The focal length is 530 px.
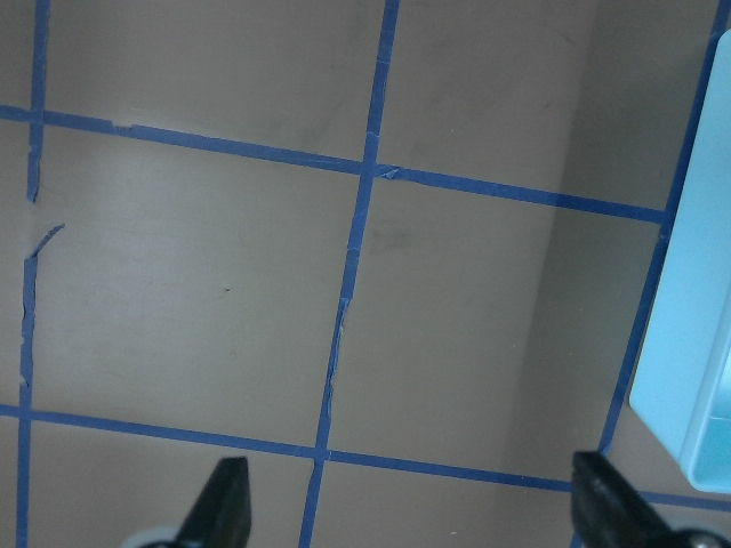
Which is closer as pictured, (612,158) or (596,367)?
(612,158)

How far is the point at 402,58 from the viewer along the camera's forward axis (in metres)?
0.384

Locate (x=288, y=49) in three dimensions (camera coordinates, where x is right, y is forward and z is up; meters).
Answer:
(-0.061, 0.381, 0.159)

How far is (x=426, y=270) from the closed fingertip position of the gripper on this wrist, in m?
0.267

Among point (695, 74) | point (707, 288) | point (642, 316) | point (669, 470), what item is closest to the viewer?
point (707, 288)

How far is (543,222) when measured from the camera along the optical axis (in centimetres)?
41.1

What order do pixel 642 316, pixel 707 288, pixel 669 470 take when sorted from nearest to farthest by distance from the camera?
pixel 707 288
pixel 642 316
pixel 669 470

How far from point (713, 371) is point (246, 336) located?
0.332 meters

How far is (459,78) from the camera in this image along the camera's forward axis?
387mm

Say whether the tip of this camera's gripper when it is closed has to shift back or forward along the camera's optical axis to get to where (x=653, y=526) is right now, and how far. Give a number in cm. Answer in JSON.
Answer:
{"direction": "back", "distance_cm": 5.0}

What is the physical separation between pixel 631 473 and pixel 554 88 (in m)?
0.332

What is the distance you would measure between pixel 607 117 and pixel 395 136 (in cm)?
15.9

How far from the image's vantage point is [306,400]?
0.439 meters

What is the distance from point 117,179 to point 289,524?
323 millimetres

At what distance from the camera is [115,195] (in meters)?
0.400

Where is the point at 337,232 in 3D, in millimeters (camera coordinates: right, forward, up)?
(-27, 410, 30)

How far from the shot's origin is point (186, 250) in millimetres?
410

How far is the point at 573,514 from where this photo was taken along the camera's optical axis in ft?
0.472

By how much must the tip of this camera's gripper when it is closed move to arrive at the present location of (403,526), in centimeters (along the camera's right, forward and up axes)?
(1.7, 30.7, -16.7)

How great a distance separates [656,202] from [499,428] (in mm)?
222

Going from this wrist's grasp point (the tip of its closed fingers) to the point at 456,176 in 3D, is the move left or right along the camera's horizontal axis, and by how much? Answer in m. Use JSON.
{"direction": "right", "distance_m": 0.053}

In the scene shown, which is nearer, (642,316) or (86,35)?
(86,35)

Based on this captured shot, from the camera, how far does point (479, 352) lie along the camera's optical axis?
43.3cm

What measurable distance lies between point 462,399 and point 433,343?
2.19 inches

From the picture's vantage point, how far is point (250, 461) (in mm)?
450

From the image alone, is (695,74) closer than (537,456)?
Yes

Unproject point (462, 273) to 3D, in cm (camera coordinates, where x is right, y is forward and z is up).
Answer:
(7.1, 41.9, -0.2)
